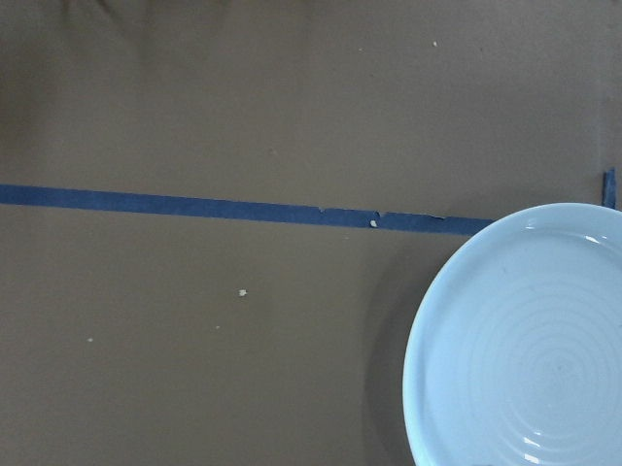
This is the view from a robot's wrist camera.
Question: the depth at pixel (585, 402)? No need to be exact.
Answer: It's about 24 centimeters away.

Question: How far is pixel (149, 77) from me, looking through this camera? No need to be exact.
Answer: The camera is 24 centimeters from pixel (149, 77).

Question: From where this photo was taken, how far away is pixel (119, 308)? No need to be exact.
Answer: Maybe 22 centimeters.

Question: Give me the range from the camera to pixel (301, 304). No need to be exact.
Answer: It's roughly 23 centimeters from the lens.

